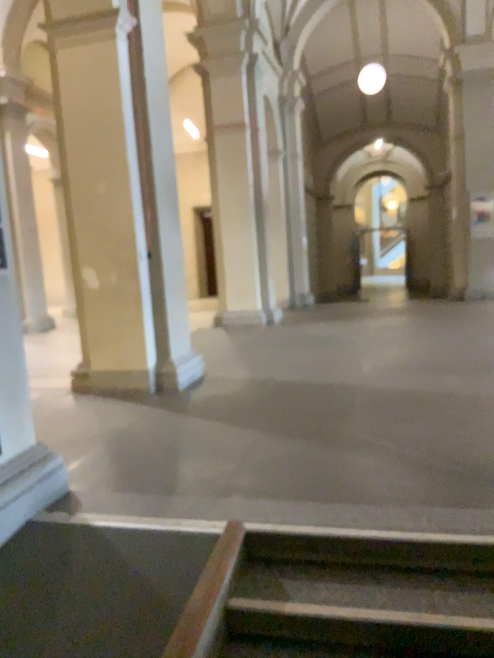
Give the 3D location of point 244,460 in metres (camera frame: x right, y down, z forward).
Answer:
(-0.01, 0.79, 3.17)

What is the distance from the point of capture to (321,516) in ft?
8.00

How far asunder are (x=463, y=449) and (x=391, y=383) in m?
1.55

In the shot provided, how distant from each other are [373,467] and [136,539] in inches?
50.4

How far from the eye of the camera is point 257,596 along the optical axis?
212 centimetres

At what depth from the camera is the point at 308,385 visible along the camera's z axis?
187 inches

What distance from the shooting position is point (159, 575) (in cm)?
210

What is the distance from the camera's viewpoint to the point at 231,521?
2369 millimetres

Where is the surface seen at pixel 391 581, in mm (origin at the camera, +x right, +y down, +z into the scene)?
(566, 1012, 2166)

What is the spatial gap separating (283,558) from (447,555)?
0.67m

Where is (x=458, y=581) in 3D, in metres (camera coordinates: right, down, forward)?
(0.82, 1.00, 2.15)

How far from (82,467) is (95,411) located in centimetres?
122

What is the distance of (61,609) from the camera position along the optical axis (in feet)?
6.50

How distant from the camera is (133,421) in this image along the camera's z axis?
407 cm

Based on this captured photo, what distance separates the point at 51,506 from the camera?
2.70 m

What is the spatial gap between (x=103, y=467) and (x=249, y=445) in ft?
2.90

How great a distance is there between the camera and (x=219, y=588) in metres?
2.02
